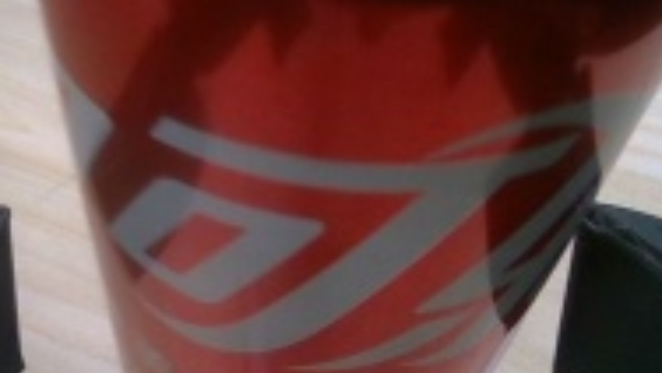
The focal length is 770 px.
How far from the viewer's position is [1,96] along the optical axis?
0.738 feet

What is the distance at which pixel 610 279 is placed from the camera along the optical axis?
0.092m

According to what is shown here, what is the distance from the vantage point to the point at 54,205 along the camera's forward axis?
0.201 m

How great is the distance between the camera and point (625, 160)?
235 millimetres

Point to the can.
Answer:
(353,124)

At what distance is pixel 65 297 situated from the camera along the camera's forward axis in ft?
0.600

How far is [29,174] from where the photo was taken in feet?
0.678

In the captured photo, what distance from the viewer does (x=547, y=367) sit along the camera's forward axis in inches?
7.37
